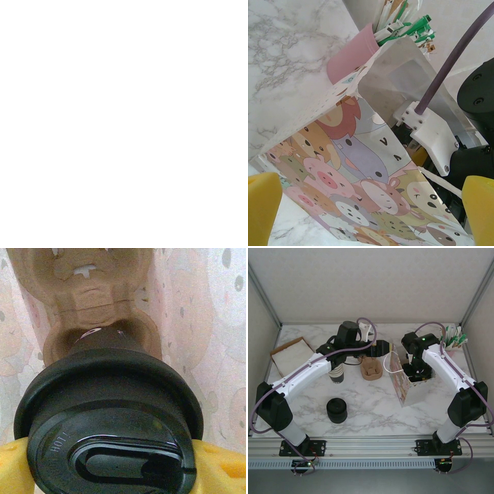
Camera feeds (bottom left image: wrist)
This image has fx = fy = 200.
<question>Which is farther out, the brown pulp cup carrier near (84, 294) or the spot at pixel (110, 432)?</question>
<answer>the brown pulp cup carrier near (84, 294)</answer>
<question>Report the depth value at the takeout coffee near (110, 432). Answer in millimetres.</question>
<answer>73 millimeters</answer>
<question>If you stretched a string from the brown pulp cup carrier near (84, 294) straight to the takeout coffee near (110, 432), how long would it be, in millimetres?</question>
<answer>132 millimeters</answer>
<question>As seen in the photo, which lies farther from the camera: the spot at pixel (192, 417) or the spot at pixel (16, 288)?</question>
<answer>the spot at pixel (16, 288)</answer>
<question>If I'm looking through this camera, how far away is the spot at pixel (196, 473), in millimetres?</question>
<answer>82 millimeters</answer>
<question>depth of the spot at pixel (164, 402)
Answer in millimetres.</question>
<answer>75 millimeters</answer>
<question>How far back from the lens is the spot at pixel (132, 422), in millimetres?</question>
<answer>72 millimeters</answer>
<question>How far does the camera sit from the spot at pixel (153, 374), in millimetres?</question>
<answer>78 millimeters</answer>
